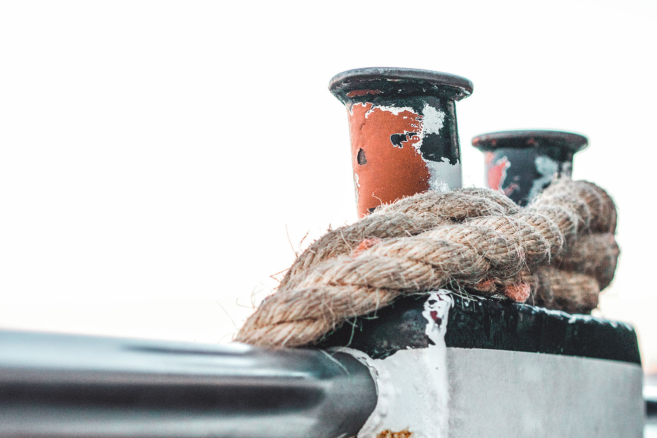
Query: For my lab report, what is the width of the mooring bollard at (400,131)? Use millimeters.
Result: 132 mm
Query: How far off is the thick rope at (441,259) from whoever took this picture? Use millimeters.
Result: 823 mm
Query: How far does the bollard cap at (398,82) lie from the point of view of this shot? Use millimeters.
Result: 1009 mm
Query: So how long's the bollard cap at (398,82)? Use millimeters.
Result: 146 mm
